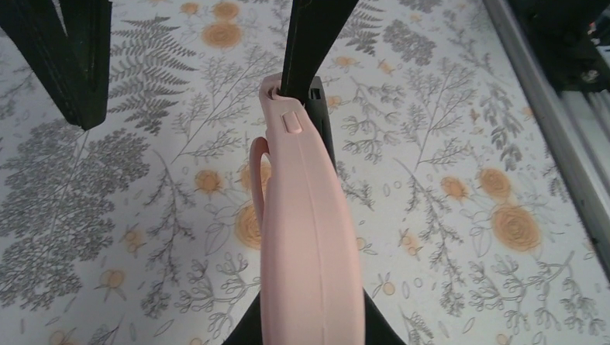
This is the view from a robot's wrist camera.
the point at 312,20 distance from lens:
10 centimetres.
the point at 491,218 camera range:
27 centimetres.
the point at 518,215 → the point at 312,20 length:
26 centimetres.
